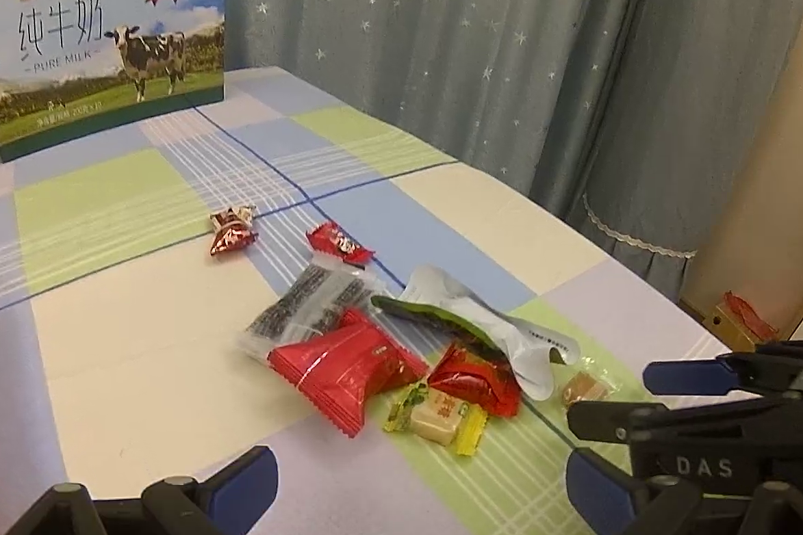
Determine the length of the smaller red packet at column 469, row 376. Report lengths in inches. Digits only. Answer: 1.8
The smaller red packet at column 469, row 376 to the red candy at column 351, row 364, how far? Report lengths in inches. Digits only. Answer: 2.4
